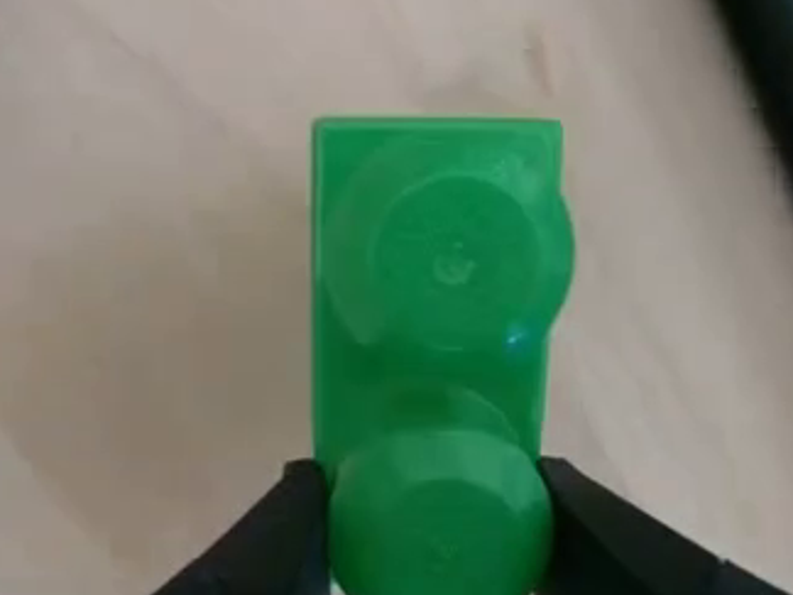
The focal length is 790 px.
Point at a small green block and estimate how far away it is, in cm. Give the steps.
Pixel: (436, 353)
Edges: (312, 377), (547, 377)
Span in pixels = 547 − 312 = 235 px
Real span ≈ 3.0 cm
Depth = focal length × real span / span in pixels = 790 × 3.0 / 235 = 10.1 cm
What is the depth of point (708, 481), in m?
0.170
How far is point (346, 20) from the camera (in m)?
0.141
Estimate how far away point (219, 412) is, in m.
0.145
